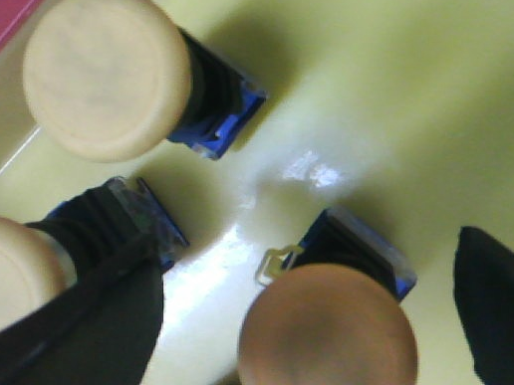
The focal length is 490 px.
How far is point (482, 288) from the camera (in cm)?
10.0
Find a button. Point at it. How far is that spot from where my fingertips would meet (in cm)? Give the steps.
Where the fingertips would meet: pixel (319, 269), depth: about 11.7 cm
Button: pixel (324, 325), depth: about 9.7 cm
Ahead = object depth - fingertip depth = 9.7 - 11.7 = -2.0 cm
Right of the fingertips: about 0.0 cm
Down from the fingertips: about 0.5 cm
Total distance = sqrt(ahead^2 + right^2 + down^2) = sqrt((-2.0)^2 + 0.0^2 + 0.5^2) = 2.1 cm
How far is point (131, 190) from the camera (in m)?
0.176
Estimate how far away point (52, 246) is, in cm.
11.9
